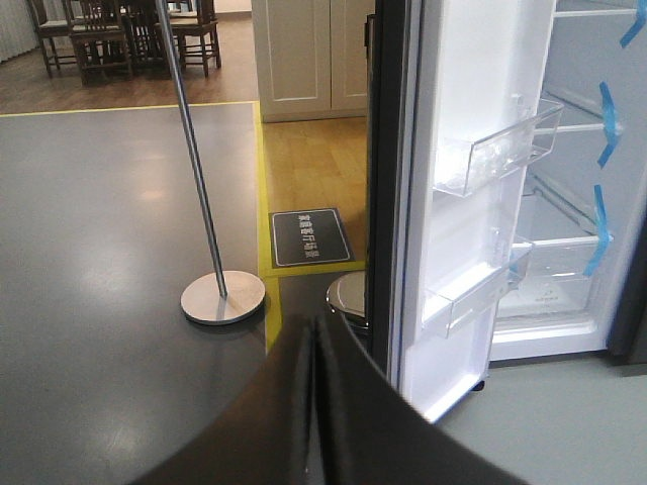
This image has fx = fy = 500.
[INFO] the point at x=19, y=269 camera range (metres): 1.888
[INFO] depth to the point at x=314, y=349 (metres): 0.098
[INFO] depth at the point at x=98, y=149 (metres): 3.060
[INFO] distance from camera to the point at x=121, y=140 (metres): 3.176
[INFO] the point at x=633, y=423 depth (from camera) (metres): 1.153
[INFO] point-to-point distance the point at x=98, y=149–the point at x=314, y=349 (metres): 3.266
